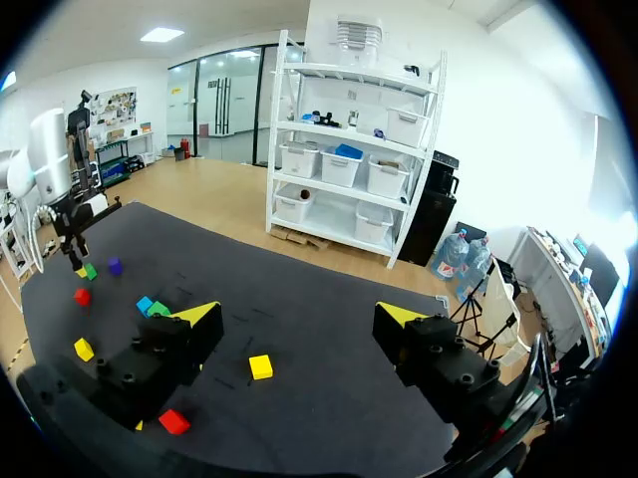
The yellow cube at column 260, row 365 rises 1.3 in from the tabletop.
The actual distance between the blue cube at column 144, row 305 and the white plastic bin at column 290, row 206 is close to 58.6 in.
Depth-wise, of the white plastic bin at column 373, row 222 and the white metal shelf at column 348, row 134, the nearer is the white metal shelf.
